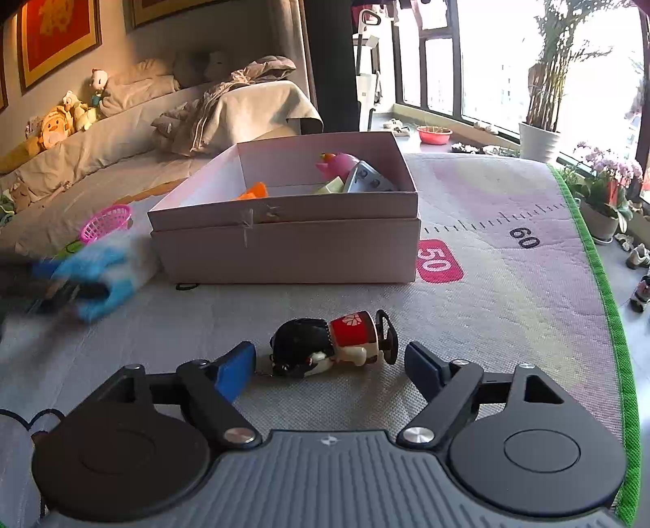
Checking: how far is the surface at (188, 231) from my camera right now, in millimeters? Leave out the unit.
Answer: 201
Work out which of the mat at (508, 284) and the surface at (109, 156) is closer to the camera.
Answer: mat at (508, 284)
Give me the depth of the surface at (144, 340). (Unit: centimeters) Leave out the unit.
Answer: 18.6
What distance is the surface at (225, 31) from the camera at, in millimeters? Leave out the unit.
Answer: 1162
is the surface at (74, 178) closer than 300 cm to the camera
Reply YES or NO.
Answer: YES
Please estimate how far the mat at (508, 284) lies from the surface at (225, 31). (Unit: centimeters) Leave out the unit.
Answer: 175.4
